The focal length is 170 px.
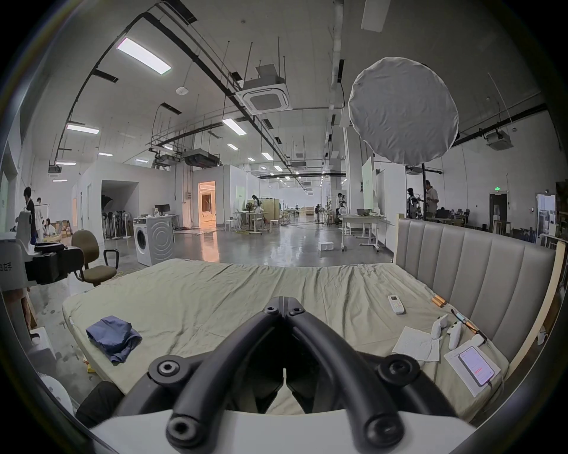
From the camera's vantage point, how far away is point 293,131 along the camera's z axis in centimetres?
742.3

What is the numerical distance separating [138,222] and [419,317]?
3.52 metres

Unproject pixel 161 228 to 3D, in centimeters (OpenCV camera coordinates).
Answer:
(-210.4, 1.5, 237.5)

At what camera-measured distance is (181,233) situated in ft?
20.17

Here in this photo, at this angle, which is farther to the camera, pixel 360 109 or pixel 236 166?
pixel 236 166

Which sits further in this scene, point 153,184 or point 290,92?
point 153,184

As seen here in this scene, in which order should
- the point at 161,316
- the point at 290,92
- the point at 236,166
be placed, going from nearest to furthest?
1. the point at 161,316
2. the point at 290,92
3. the point at 236,166

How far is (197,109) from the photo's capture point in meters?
5.08

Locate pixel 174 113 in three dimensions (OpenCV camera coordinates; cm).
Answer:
(-464.2, -480.1, 501.4)

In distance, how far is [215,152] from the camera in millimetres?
7353

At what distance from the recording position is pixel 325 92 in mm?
4668

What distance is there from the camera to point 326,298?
2.421 ft

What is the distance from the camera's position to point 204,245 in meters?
4.28

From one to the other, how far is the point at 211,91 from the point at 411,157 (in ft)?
20.93

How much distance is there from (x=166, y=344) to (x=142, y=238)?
2.78 metres

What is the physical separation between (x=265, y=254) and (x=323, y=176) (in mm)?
5713

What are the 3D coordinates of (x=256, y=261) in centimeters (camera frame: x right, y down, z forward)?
(-50.4, 62.1, 300.1)

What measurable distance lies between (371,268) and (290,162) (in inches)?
318.22

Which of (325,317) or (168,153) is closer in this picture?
(325,317)

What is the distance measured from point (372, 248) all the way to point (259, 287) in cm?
330.4

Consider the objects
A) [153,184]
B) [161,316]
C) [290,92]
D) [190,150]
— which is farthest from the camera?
[190,150]

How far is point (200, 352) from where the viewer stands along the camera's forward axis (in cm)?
38.7

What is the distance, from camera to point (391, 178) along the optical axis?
9.307 feet
